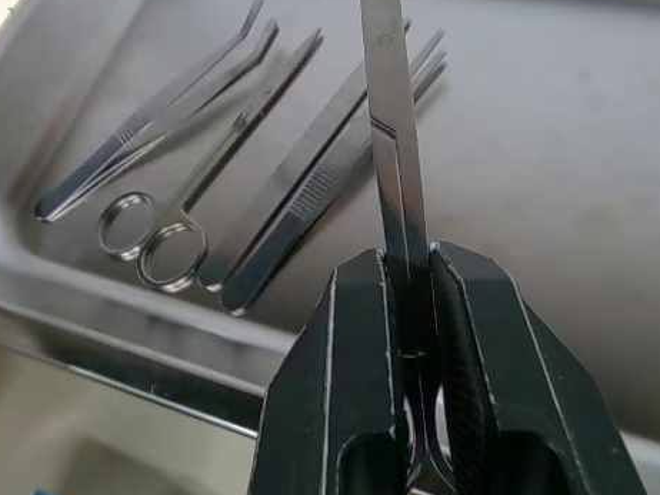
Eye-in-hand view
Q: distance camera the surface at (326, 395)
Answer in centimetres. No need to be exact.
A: 6cm
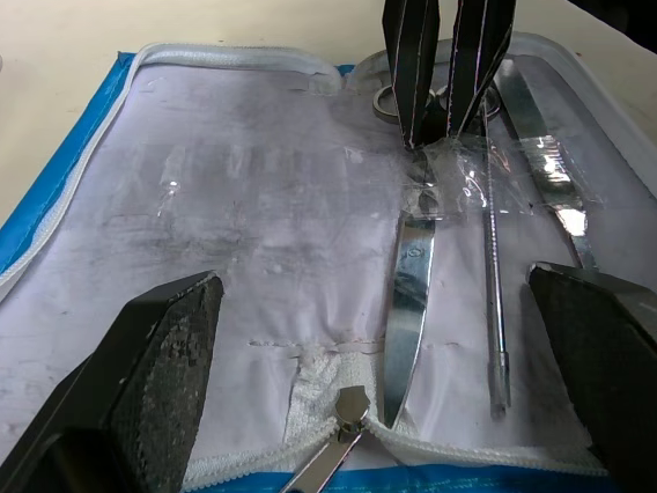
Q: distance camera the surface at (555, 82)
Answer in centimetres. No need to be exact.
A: 16cm
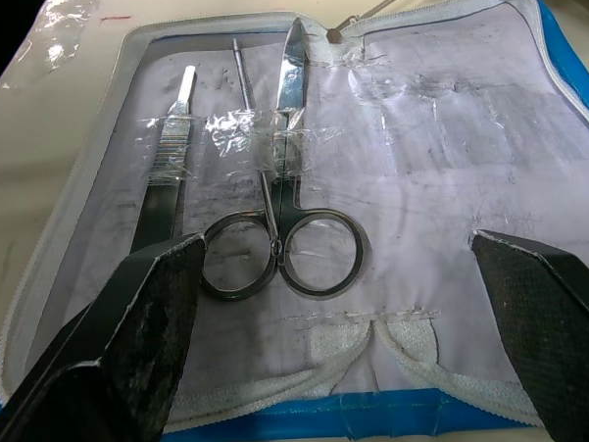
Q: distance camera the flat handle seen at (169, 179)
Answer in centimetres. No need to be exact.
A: 12cm
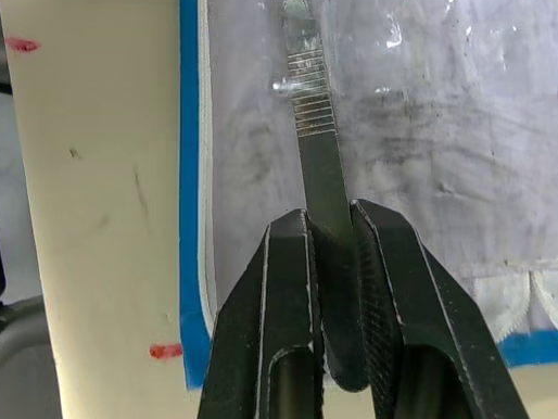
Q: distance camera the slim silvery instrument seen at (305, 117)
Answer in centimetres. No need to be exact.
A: 11cm
